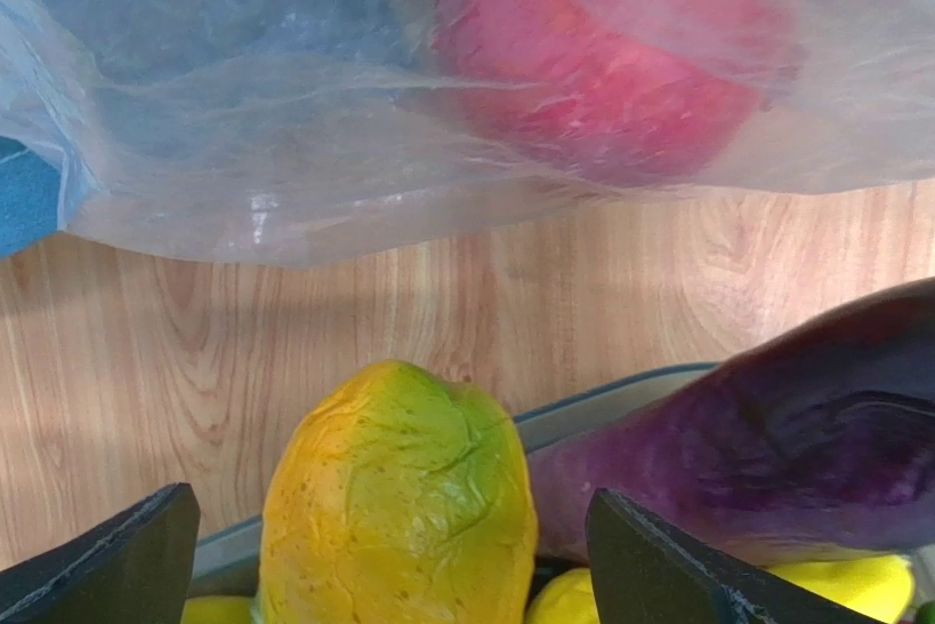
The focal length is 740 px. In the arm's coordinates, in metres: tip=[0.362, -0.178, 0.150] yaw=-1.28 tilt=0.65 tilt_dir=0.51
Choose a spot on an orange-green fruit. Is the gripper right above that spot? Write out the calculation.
Orange-green fruit: pixel (393, 584)
Spot straight below the gripper: (393, 511)
Gap right in the image: about 0.000 m
Gap up in the image: about -0.014 m
Image right, in the arm's axes = (cos(yaw), sin(yaw)) = (cos(-1.28), sin(-1.28)) = (0.287, -0.958)
Image up, in the arm's axes = (-sin(yaw), cos(yaw)) = (0.958, 0.287)
Move = gap right * image right + gap up * image up = 0.000 * (0.287, -0.958) + (-0.014) * (0.958, 0.287) = (-0.013, -0.004) m
Target = tip + move = (0.362, -0.178) + (-0.013, -0.004) = (0.349, -0.182) m
Distance to move = sqrt((-0.013)^2 + (-0.004)^2) = 0.014 m
Lined up (within 0.02 m)? 0.014 < 0.02, so yes
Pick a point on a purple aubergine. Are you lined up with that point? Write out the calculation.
Purple aubergine: pixel (856, 429)
Spot straight below the gripper: (393, 511)
Gap right in the image: about 0.081 m
Gap up in the image: about 0.024 m
Image right, in the arm's axes = (cos(yaw), sin(yaw)) = (cos(-1.28), sin(-1.28)) = (0.287, -0.958)
Image up, in the arm's axes = (-sin(yaw), cos(yaw)) = (0.958, 0.287)
Move = gap right * image right + gap up * image up = 0.081 * (0.287, -0.958) + 0.024 * (0.958, 0.287) = (0.046, -0.071) m
Target = tip + move = (0.362, -0.178) + (0.046, -0.071) = (0.408, -0.249) m
Distance to move = sqrt(0.046^2 + (-0.071)^2) = 0.085 m
Lined up (within 0.02 m)? 0.085 >= 0.02, so no
